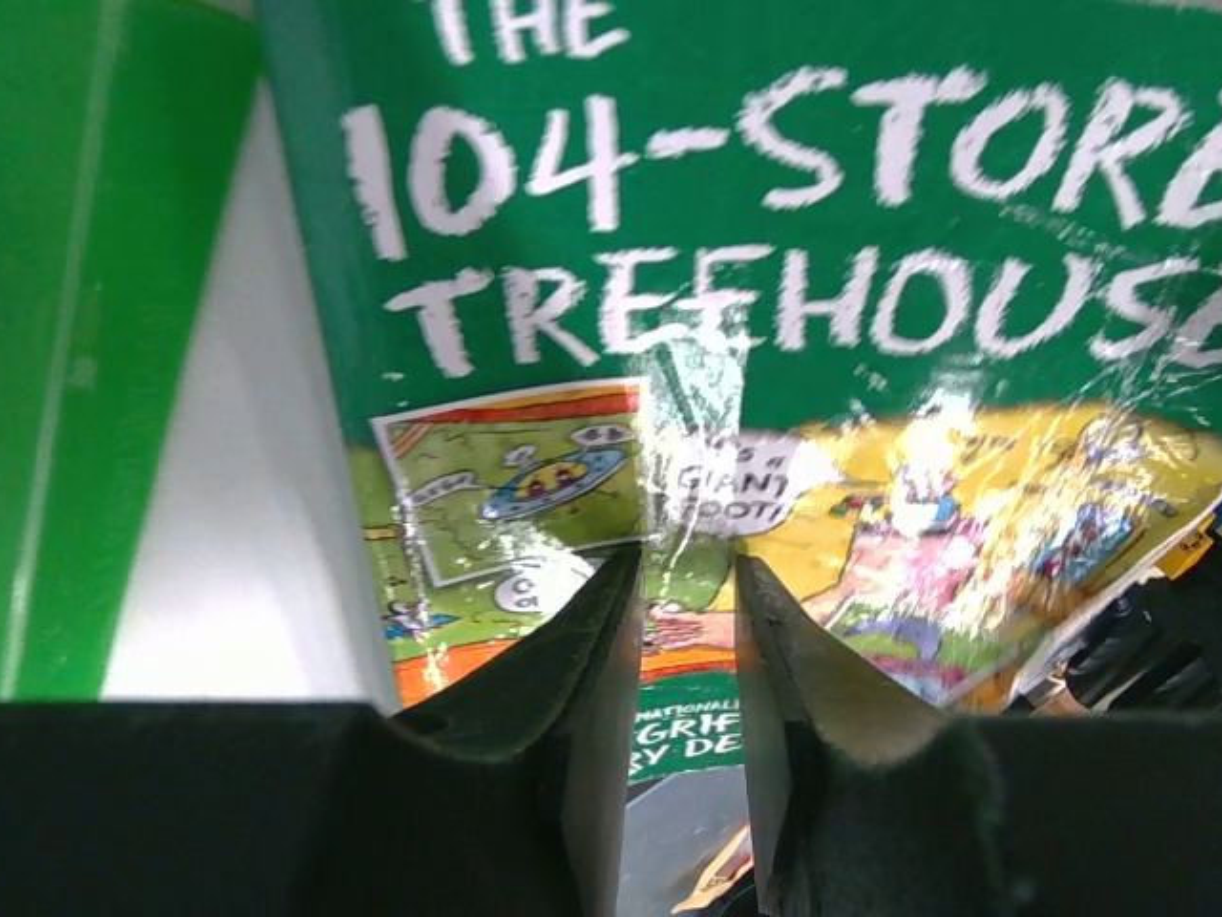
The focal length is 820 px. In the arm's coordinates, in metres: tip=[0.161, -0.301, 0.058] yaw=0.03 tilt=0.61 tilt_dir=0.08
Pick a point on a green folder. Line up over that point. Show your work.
Green folder: pixel (65, 106)
Spot straight below the gripper: (685, 570)
Offset right in the image: about -0.053 m
Offset up in the image: about 0.085 m
Image right, in the arm's axes = (cos(yaw), sin(yaw)) = (cos(0.03), sin(0.03)) = (1.000, 0.030)
Image up, in the arm's axes = (-sin(yaw), cos(yaw)) = (-0.030, 1.000)
Move = offset right * image right + offset up * image up = -0.053 * (1.000, 0.030) + 0.085 * (-0.030, 1.000) = (-0.056, 0.083) m
Target = tip + move = (0.161, -0.301) + (-0.056, 0.083) = (0.105, -0.218) m
Distance to move = sqrt((-0.056)^2 + 0.083^2) = 0.100 m
Lined up already (within 0.02 m)? 0.100 >= 0.02, so no
